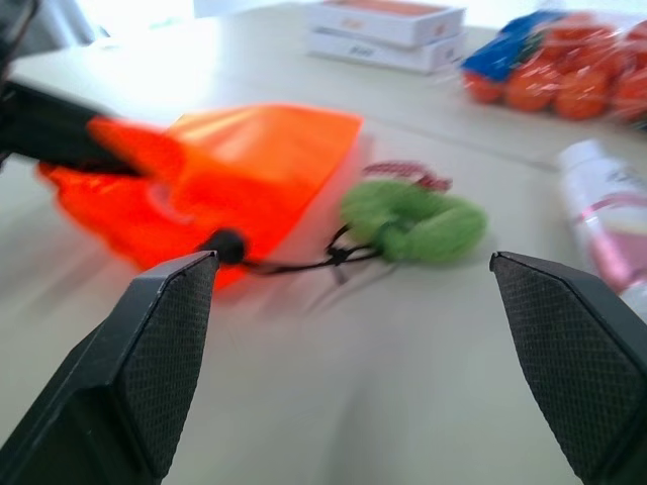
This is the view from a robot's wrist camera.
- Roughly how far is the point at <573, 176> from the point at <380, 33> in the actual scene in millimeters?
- About 319 mm.
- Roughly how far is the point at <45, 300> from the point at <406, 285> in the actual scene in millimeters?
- About 179 mm.
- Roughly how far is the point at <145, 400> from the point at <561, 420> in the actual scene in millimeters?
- About 72 mm.
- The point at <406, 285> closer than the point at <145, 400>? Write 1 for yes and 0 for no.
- 0
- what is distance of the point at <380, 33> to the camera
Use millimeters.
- About 460 mm.
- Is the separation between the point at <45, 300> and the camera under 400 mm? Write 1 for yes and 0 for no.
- 1
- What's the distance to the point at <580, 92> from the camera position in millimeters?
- About 338 mm.
